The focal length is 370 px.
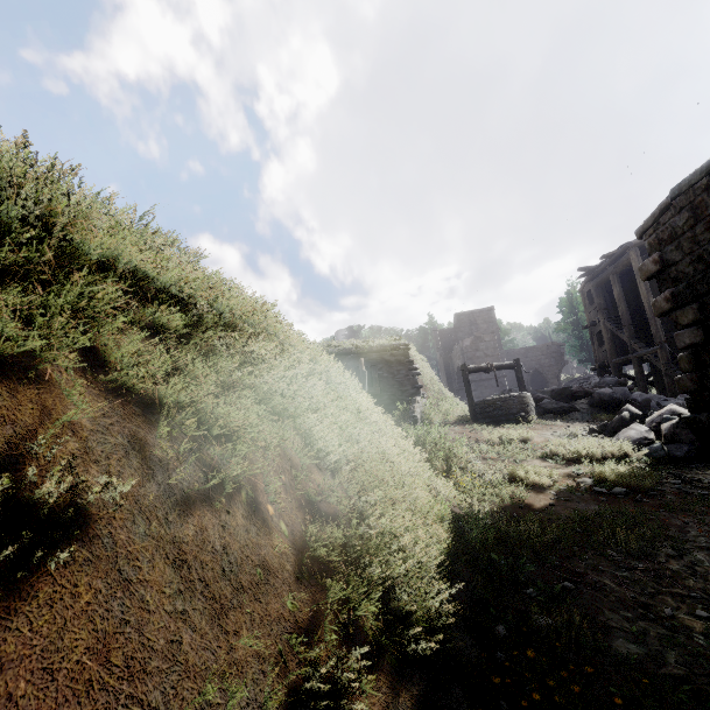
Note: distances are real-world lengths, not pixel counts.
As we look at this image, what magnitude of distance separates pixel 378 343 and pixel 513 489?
31.2ft

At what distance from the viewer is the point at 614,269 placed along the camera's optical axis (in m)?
20.5

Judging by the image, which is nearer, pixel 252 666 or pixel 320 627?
pixel 252 666

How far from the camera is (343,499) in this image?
2359mm

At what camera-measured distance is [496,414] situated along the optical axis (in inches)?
446

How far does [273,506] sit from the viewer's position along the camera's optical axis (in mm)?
2014

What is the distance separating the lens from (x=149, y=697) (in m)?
1.16

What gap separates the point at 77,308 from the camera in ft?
5.30

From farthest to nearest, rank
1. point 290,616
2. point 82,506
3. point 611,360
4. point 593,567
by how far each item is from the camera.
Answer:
point 611,360 > point 593,567 > point 290,616 > point 82,506

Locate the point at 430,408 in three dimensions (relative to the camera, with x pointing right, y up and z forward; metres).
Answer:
(2.49, -1.77, 12.10)

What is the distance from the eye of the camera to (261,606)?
164cm

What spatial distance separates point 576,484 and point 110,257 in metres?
6.46

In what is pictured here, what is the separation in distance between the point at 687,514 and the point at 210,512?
18.9 ft

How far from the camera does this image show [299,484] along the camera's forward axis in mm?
2289

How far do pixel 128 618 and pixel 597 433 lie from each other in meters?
10.6

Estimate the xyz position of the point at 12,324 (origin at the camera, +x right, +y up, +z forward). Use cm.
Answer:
(-119, 10, 133)

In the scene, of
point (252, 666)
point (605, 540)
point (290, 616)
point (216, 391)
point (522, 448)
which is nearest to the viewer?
point (252, 666)

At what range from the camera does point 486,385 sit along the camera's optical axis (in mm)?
29134

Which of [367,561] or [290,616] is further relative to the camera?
[367,561]

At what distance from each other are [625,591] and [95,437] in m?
4.14

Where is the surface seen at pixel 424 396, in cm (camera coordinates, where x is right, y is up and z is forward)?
(253, -153, 1333)

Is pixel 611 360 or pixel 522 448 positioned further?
pixel 611 360

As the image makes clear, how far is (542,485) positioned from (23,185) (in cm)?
649
